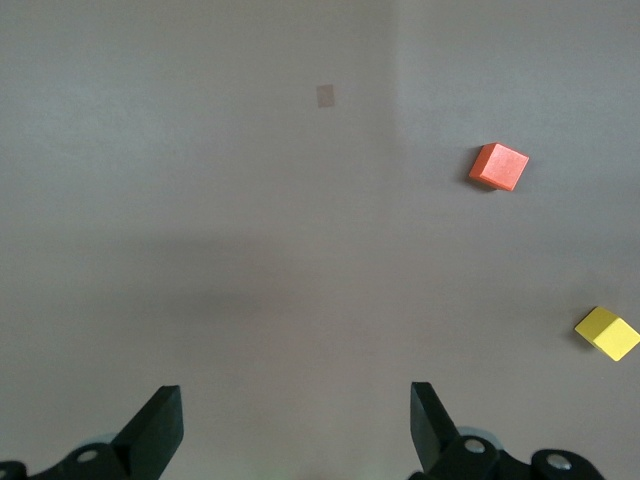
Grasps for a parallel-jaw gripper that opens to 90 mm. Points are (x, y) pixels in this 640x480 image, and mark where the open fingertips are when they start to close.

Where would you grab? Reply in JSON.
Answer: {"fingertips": [[481, 190], [504, 143]]}

